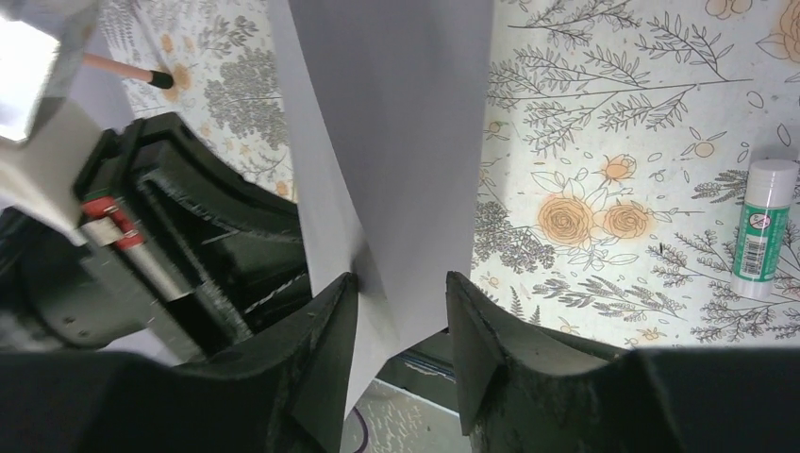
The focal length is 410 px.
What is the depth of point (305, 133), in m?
0.148
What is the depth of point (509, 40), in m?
0.273
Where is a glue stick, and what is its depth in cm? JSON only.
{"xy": [774, 174], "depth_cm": 21.4}
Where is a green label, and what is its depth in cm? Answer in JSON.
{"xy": [762, 222], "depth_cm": 22.5}
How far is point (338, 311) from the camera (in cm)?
11.0
